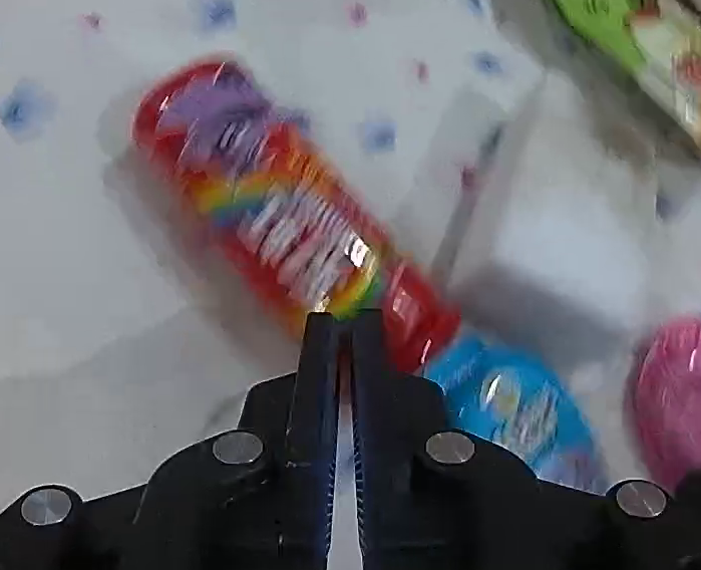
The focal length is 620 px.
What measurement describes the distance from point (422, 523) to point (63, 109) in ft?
0.46

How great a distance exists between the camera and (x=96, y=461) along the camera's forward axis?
12.6 centimetres

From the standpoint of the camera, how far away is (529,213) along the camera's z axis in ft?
0.50

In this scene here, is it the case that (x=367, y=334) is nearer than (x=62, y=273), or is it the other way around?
(x=367, y=334)

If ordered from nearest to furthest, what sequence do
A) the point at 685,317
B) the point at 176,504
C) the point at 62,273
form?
the point at 176,504 → the point at 62,273 → the point at 685,317

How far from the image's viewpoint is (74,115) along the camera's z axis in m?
0.15

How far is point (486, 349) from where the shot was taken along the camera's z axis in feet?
0.50

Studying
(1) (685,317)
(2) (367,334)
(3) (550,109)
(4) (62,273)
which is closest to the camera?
(2) (367,334)

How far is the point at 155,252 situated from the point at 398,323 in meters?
0.06

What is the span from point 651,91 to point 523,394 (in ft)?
0.41

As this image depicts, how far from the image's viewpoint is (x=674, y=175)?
0.721ft

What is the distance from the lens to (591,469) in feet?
0.51

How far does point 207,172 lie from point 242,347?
0.04m

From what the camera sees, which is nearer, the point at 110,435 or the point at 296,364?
the point at 110,435

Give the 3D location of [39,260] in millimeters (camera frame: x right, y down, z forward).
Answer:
(-75, -4, 137)

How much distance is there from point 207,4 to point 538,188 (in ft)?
0.39

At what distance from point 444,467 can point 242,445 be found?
0.090 ft

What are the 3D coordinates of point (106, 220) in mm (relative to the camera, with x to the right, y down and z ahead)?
(-61, -15, 146)

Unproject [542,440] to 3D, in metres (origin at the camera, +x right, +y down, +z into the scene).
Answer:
(0.048, 0.040, 0.148)

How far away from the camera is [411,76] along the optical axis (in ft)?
0.64

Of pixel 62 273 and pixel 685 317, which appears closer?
pixel 62 273

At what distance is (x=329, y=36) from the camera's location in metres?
0.19

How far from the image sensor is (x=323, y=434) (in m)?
0.09
